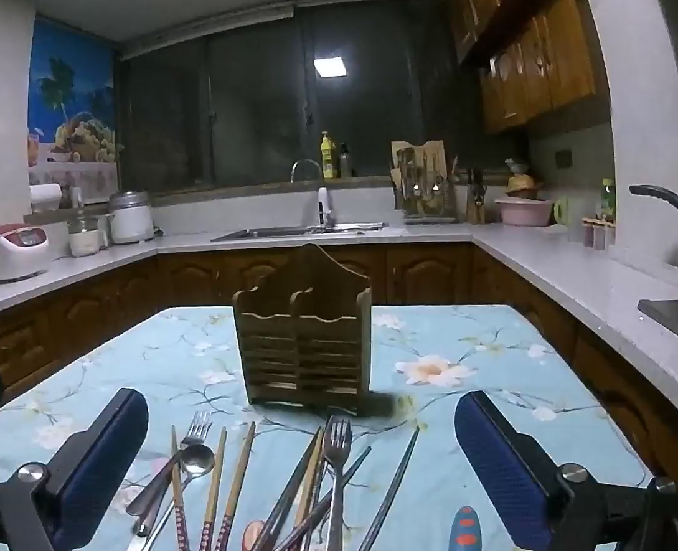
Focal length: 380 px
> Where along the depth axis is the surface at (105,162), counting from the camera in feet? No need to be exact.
7
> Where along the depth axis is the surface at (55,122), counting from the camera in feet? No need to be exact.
5
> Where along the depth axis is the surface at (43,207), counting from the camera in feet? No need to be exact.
5
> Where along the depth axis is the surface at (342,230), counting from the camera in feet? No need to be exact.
6
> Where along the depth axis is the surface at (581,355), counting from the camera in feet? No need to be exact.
2
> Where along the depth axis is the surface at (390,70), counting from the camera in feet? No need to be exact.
7
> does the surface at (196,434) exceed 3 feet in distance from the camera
no
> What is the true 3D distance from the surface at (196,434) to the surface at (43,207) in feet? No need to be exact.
6
